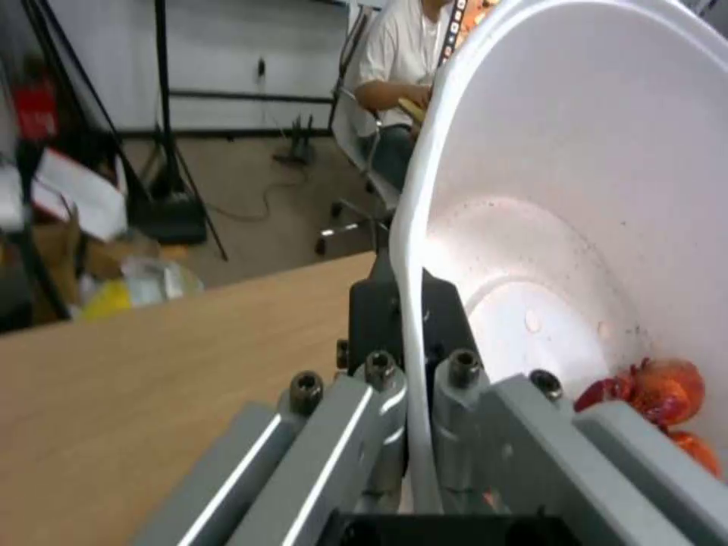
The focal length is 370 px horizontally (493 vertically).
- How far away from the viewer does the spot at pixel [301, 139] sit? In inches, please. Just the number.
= 118.8
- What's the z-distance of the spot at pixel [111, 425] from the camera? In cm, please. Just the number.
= 41.0
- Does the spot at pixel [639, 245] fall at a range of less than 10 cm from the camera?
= nope
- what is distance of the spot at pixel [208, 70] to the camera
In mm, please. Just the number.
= 2619
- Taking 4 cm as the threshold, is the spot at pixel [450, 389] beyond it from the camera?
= yep
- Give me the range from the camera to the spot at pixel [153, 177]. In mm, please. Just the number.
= 2137
